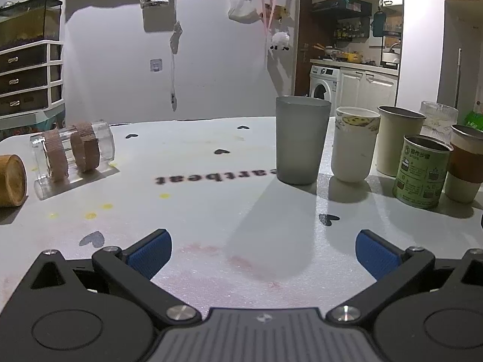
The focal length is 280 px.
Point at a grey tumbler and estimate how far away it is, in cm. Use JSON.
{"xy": [302, 117], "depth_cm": 34.3}
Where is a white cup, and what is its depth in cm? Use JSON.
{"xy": [356, 125], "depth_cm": 35.5}
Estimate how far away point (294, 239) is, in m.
0.269
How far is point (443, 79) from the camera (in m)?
1.546
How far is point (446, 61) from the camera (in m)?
1.501
